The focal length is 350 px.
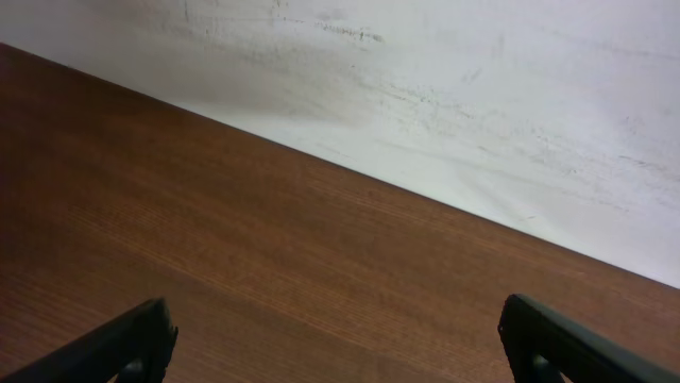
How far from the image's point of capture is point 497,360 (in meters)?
0.293

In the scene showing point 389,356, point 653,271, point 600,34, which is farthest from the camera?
point 653,271

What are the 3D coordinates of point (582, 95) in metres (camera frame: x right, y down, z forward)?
(0.125, -0.050, 0.176)

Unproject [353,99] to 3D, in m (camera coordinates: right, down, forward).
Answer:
(0.009, -0.067, 0.249)

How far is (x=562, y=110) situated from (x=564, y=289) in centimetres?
20.5

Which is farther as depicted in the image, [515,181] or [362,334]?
[362,334]

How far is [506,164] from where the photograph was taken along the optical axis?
0.253m

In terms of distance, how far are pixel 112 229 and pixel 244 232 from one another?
12.2cm

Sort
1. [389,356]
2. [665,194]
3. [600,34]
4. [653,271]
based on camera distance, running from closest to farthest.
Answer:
[600,34] → [665,194] → [389,356] → [653,271]

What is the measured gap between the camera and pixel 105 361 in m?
0.068

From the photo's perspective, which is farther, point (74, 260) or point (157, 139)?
point (157, 139)

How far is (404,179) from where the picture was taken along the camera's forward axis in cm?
33.0

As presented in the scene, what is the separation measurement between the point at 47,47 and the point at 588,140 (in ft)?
1.612

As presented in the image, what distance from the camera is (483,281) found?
316 millimetres

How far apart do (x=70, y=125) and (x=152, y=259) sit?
174 mm

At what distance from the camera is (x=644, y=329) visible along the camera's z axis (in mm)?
308

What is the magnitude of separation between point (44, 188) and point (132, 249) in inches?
4.35

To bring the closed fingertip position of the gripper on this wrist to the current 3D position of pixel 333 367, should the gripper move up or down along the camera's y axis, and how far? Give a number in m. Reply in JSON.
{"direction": "down", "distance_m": 0.112}

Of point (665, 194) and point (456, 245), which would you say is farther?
point (456, 245)

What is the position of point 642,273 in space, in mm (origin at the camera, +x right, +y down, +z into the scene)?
(285, 77, 323)

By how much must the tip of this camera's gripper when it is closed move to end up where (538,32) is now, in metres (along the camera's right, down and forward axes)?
(0.090, -0.106, 0.060)

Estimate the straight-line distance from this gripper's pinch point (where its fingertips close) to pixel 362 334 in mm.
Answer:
219

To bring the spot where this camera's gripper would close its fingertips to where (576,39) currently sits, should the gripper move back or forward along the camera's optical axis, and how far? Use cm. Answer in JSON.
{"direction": "forward", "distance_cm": 5.7}

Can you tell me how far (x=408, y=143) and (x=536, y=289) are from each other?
0.185 m

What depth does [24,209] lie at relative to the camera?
0.318 m

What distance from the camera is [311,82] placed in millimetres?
248

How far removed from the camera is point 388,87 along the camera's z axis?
0.739 feet
